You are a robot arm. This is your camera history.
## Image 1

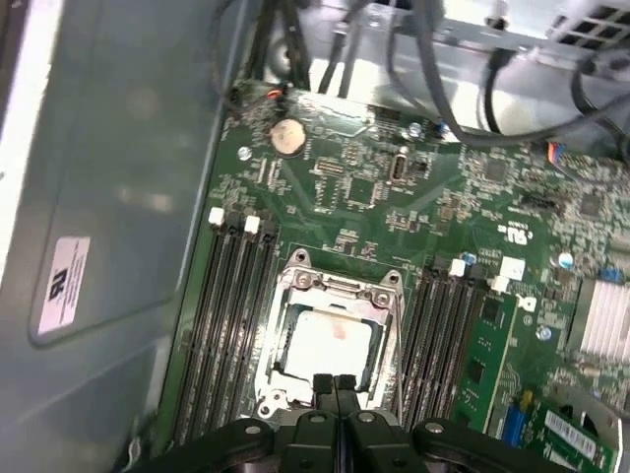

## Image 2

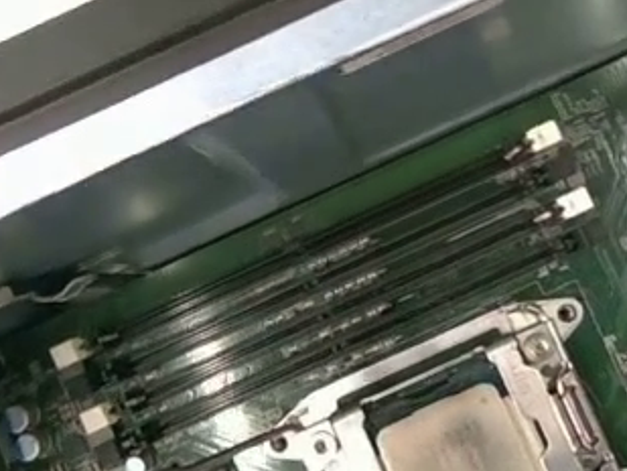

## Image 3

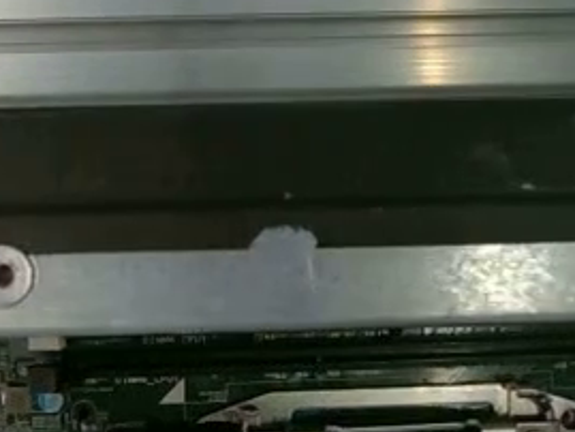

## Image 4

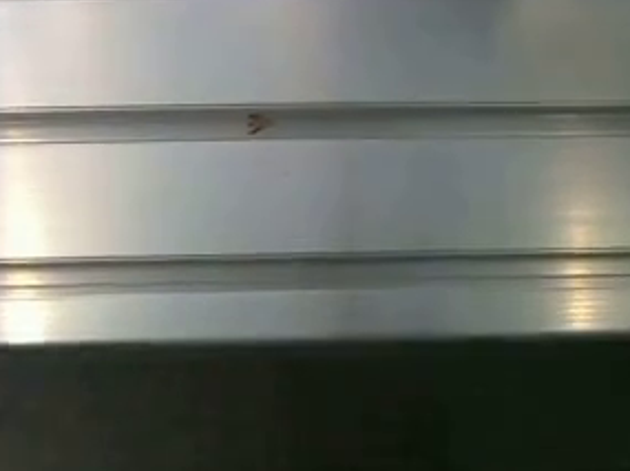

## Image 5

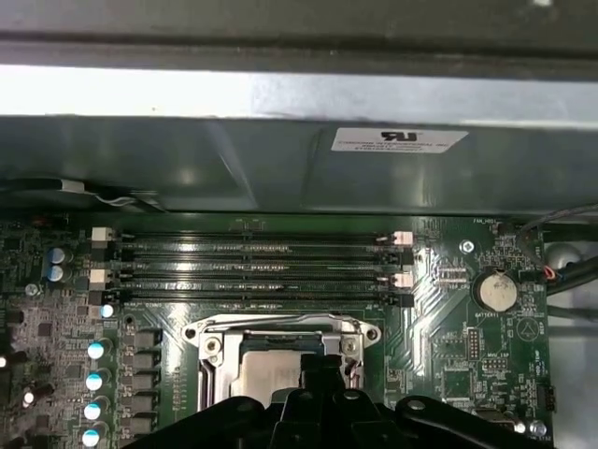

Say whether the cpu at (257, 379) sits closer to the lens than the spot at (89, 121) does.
no
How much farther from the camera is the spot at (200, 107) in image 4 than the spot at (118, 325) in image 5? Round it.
0.05 metres
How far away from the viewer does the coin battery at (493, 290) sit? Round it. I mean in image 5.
0.19 metres
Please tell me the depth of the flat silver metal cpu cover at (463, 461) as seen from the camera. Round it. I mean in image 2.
0.23 metres
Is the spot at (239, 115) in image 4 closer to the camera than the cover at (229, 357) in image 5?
no
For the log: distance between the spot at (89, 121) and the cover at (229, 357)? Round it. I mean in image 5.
0.15 metres
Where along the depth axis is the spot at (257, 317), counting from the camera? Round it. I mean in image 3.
0.07 metres
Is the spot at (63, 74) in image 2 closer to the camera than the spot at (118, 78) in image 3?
yes
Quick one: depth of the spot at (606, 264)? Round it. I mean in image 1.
0.22 metres
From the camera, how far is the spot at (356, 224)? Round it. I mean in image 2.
0.24 metres
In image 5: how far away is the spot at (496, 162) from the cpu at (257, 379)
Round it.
0.14 metres
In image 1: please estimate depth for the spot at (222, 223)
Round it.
0.22 metres
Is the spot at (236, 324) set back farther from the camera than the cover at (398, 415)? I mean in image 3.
no
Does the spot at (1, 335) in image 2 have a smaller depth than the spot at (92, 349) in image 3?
no
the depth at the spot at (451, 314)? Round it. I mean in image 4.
0.23 metres
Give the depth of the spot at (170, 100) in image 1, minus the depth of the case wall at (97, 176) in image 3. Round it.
0.10 metres
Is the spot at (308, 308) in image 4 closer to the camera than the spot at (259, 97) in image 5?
no
